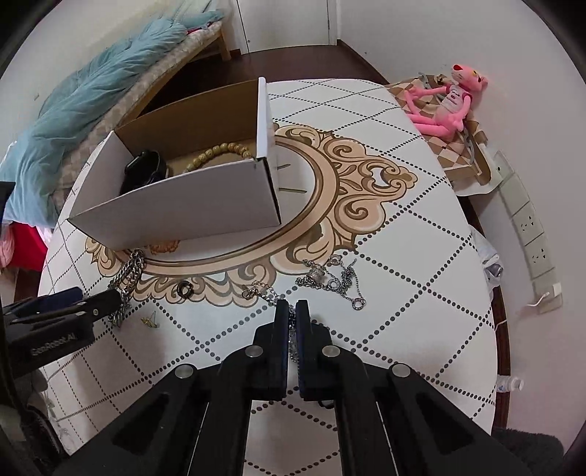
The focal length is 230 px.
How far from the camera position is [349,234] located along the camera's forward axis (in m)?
0.17

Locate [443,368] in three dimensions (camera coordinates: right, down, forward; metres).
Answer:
(0.108, 0.085, 0.117)

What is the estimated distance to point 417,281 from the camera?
14.6 cm

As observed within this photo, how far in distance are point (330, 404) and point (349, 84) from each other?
0.39 metres

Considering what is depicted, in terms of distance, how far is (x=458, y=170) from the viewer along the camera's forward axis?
1.503 feet

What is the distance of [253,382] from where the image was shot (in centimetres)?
6.9

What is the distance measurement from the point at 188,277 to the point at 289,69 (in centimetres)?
171.0

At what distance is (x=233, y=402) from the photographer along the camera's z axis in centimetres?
5.4

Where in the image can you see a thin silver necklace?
(264, 293)

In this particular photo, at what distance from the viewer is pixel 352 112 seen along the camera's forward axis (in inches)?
9.29

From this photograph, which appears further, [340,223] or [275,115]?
[275,115]

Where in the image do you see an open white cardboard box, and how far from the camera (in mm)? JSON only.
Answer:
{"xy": [183, 209], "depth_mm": 142}

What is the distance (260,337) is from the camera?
9.2 centimetres

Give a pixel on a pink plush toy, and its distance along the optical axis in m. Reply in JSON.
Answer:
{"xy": [443, 99], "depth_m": 0.473}

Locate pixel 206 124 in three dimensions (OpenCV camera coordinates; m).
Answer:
(-0.089, -0.130, 0.199)

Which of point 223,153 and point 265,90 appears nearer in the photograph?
point 265,90

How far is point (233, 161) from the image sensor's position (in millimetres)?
211

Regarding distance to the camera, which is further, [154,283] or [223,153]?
[223,153]

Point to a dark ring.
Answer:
(185,289)

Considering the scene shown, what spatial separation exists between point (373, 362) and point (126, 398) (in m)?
0.20

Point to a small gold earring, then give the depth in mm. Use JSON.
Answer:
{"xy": [150, 321], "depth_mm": 151}

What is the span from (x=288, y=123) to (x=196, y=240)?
0.548ft
